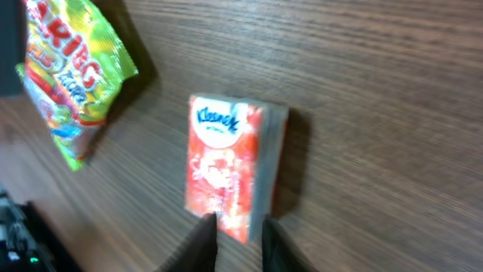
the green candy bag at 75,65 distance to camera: 20 centimeters.
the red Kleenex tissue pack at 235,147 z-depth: 11 centimeters.
